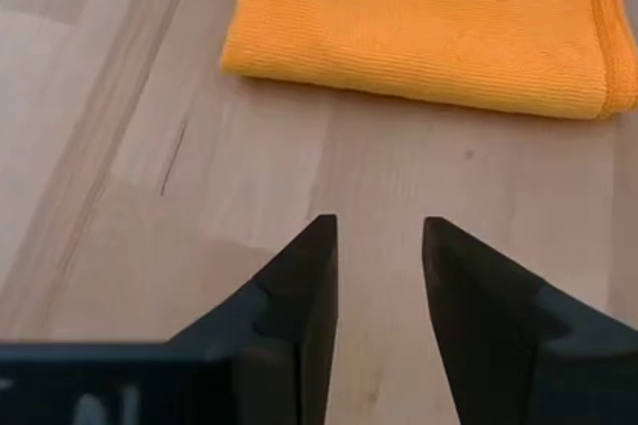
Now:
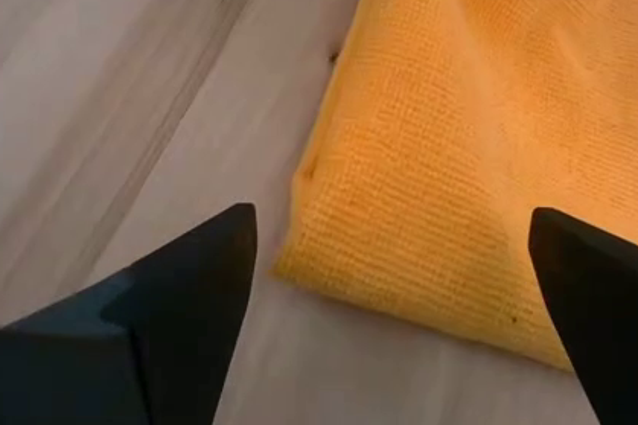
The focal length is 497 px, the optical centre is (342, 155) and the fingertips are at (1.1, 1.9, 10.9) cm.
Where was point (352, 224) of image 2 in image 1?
[252, 35]
